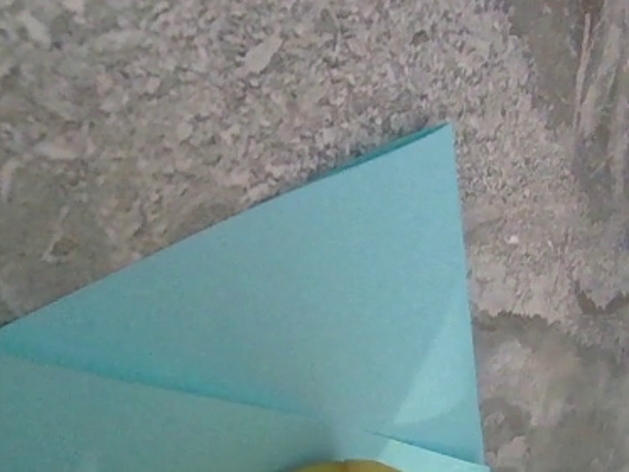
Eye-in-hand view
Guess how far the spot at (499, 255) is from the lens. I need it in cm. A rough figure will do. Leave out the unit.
12
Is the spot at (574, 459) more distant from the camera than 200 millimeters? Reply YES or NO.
NO
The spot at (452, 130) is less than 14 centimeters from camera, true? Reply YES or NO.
YES
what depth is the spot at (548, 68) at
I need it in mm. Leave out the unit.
122
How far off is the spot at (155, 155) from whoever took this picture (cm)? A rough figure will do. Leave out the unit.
7
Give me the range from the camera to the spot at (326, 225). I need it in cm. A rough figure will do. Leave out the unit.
8
